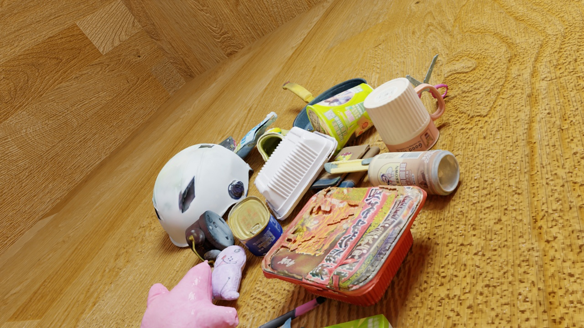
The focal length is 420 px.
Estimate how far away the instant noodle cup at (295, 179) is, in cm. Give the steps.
Opposite edges: (335, 138), (276, 218)
Real size ≈ 18.3 cm
Apparent size = √((335 - 276)² + (218 - 138)²) = 99 px
Depth = focal length · real size / apparent size = 420 · 18.3 / 99 = 77.6 cm
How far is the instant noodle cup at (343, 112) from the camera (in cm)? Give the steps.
Opposite edges: (307, 115), (373, 88)
Real size ≈ 13.8 cm
Apparent size = √((373 - 307)² + (115 - 88)²) = 71 px
Depth = focal length · real size / apparent size = 420 · 13.8 / 71 = 81.6 cm
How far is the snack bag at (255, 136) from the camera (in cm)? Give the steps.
Opposite edges: (274, 112), (237, 155)
Real size ≈ 14.1 cm
Apparent size = √((274 - 237)² + (155 - 112)²) = 57 px
Depth = focal length · real size / apparent size = 420 · 14.1 / 57 = 103.9 cm
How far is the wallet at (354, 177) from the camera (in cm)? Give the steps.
Opposite edges: (310, 188), (379, 148)
Real size ≈ 13.8 cm
Apparent size = √((379 - 310)² + (188 - 148)²) = 80 px
Depth = focal length · real size / apparent size = 420 · 13.8 / 80 = 72.5 cm
